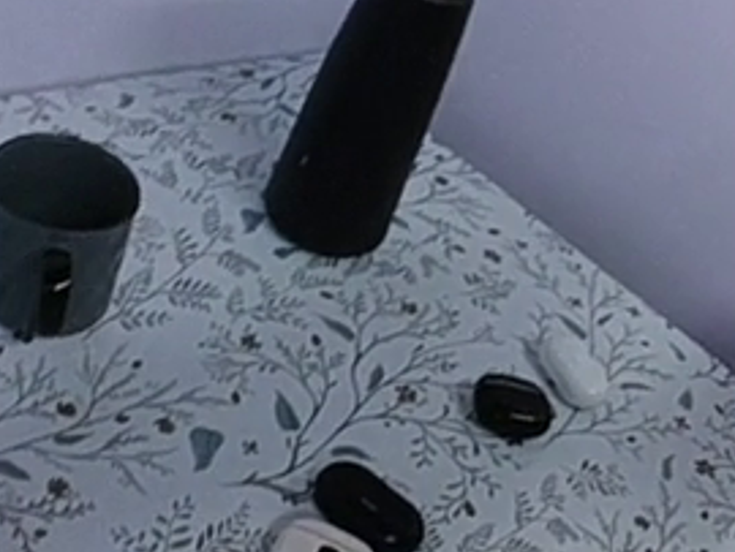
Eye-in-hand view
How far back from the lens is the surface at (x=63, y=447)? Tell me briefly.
The surface at (x=63, y=447) sits 470mm from the camera.

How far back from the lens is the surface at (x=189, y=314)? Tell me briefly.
The surface at (x=189, y=314) sits 587mm from the camera.

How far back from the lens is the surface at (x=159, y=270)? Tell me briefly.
The surface at (x=159, y=270) sits 607mm from the camera.

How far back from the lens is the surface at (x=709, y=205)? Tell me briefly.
The surface at (x=709, y=205) sits 790mm from the camera.

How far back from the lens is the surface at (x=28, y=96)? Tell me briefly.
The surface at (x=28, y=96) sits 701mm from the camera.

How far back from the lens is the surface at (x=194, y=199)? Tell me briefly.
The surface at (x=194, y=199) sits 679mm from the camera.

